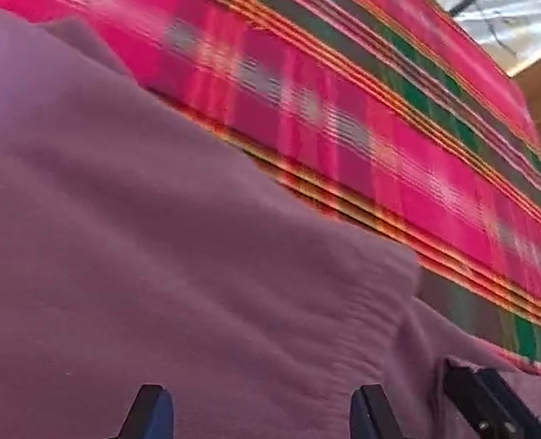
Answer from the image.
the purple fleece garment seen at (x=70, y=292) or the surface at (x=473, y=238) nearer camera	the purple fleece garment seen at (x=70, y=292)
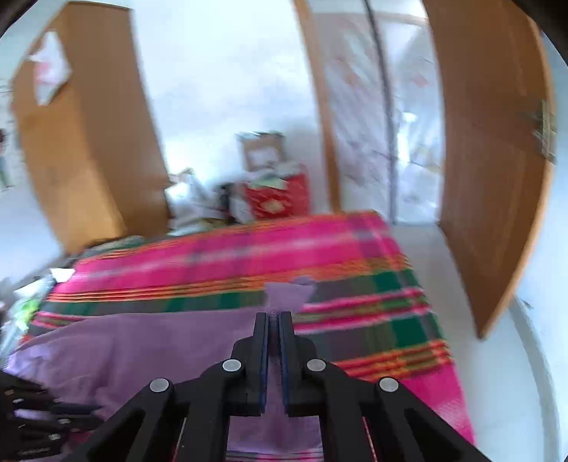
the garment seen at (x=131, y=356) or the surface at (x=182, y=284) nearer camera	the garment seen at (x=131, y=356)
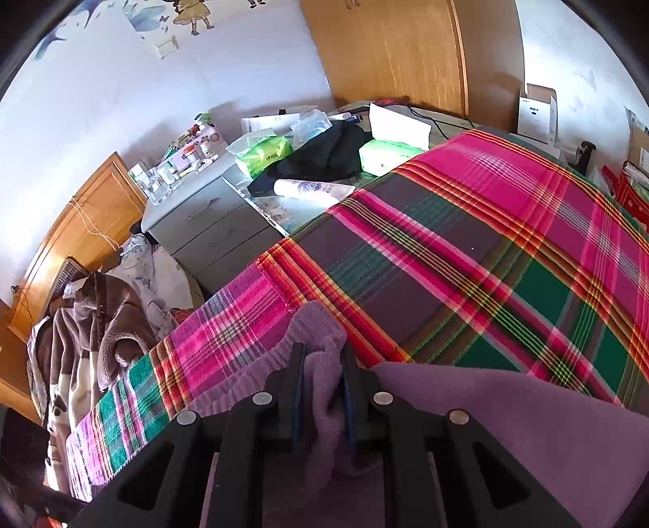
the surface at (x=161, y=126) or the plaid blanket seen at (x=467, y=252) nearer camera	the plaid blanket seen at (x=467, y=252)
